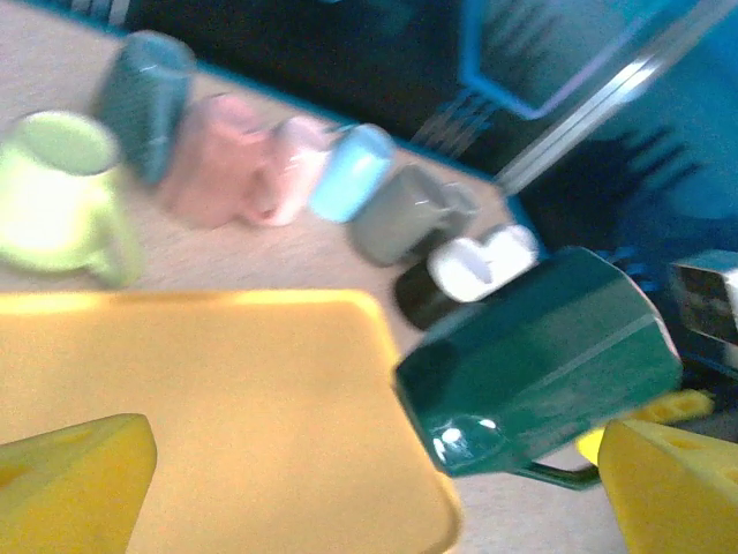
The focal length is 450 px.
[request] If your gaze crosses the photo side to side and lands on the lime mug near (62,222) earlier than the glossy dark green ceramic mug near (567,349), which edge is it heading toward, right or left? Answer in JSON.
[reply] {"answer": "right"}
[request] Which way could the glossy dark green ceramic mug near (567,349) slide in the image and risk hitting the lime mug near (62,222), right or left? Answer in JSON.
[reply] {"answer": "left"}
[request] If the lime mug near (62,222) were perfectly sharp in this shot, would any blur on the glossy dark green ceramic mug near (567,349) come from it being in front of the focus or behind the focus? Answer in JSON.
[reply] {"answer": "in front of the focus"}
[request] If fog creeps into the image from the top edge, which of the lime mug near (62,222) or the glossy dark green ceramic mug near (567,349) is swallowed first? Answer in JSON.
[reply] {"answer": "the lime mug"}
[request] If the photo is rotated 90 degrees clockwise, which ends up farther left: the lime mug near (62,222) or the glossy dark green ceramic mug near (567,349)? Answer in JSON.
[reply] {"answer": "the glossy dark green ceramic mug"}
